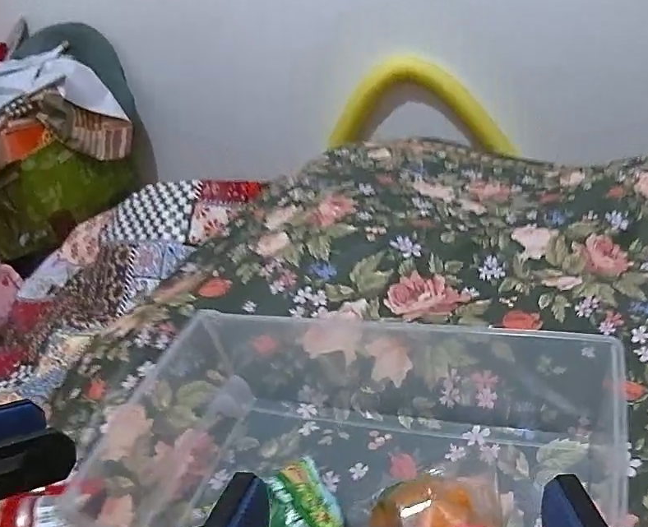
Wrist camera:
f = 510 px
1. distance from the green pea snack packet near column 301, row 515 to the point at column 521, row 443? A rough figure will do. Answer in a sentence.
The distance separating the green pea snack packet near column 301, row 515 and the point at column 521, row 443 is roughly 13 centimetres.
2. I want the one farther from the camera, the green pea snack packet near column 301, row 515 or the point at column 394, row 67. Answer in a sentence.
For the green pea snack packet near column 301, row 515 versus the point at column 394, row 67, the deeper object is the point at column 394, row 67.
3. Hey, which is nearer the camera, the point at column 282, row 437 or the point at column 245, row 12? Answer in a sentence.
The point at column 282, row 437 and the point at column 245, row 12 differ in depth, and the closer of them is the point at column 282, row 437.
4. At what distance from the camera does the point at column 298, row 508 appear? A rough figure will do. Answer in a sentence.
The point at column 298, row 508 sits 24 centimetres from the camera.
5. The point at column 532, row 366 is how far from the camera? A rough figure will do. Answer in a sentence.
The range from the camera to the point at column 532, row 366 is 24 centimetres.
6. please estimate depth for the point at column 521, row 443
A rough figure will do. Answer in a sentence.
The distance from the camera to the point at column 521, row 443 is 26 centimetres.
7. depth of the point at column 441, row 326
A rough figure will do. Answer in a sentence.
Along the camera's viewing axis, the point at column 441, row 326 is 25 centimetres out.
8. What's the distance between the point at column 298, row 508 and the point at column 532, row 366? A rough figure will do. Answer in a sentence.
distance from the point at column 298, row 508 to the point at column 532, row 366 is roughly 14 centimetres
